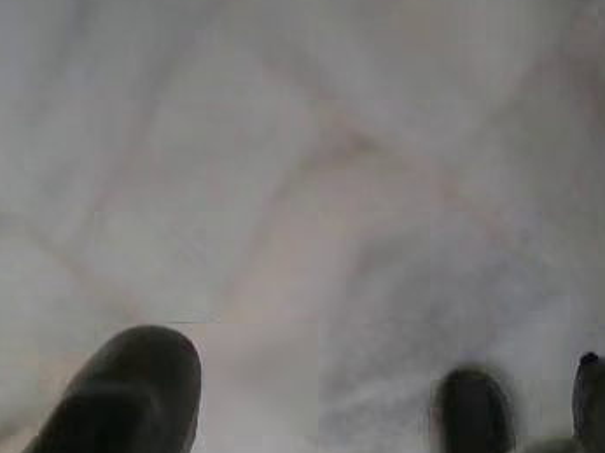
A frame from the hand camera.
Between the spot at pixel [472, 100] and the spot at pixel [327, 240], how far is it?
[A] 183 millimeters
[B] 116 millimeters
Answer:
[A]
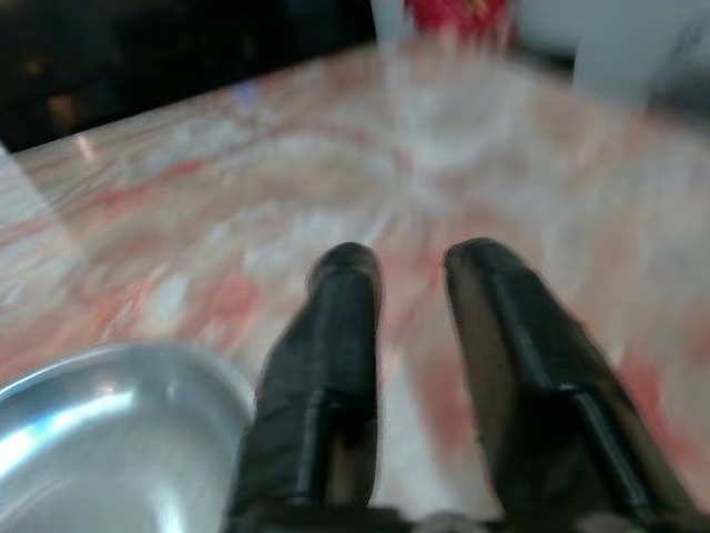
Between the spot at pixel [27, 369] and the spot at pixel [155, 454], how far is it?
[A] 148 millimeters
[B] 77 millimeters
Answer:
[A]
